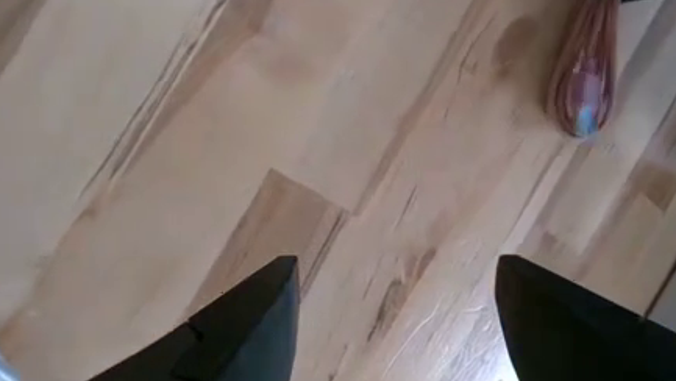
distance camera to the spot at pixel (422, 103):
20.8 centimeters.
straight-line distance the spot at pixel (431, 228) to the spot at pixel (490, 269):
4.4 centimeters.
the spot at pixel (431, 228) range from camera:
22.5 centimeters.
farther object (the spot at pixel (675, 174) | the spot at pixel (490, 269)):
The spot at pixel (675, 174).
